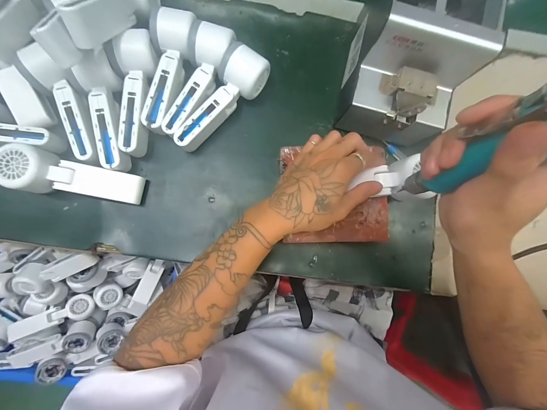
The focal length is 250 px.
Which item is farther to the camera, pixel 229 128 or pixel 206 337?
pixel 229 128

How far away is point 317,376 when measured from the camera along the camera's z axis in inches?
12.30

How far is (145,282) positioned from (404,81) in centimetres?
66.9

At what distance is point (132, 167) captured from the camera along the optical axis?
364 mm

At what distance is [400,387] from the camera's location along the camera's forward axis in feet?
0.943

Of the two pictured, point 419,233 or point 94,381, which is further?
point 419,233

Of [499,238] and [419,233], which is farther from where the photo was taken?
[419,233]

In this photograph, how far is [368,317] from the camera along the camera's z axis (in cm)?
54.6

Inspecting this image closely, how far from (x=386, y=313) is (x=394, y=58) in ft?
1.610

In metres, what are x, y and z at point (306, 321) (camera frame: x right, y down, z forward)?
(0.060, 0.211, 0.459)

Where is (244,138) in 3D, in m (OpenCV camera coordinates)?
(-0.044, -0.101, 0.386)

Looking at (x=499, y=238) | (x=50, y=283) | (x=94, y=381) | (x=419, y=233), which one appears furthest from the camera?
(x=50, y=283)

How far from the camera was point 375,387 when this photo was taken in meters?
0.292

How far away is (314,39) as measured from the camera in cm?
39.6

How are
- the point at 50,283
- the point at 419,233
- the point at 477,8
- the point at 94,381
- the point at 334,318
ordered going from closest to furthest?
1. the point at 94,381
2. the point at 477,8
3. the point at 419,233
4. the point at 334,318
5. the point at 50,283

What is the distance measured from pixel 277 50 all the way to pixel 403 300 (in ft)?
2.937

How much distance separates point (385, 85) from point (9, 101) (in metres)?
0.490

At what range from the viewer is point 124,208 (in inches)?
14.15

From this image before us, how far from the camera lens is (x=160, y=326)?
26.2 centimetres

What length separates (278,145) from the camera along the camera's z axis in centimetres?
39.1

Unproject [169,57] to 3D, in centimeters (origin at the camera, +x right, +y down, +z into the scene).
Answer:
(-14.0, -19.9, 34.0)

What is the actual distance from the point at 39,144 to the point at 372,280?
0.489 meters

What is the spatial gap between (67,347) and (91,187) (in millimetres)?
522
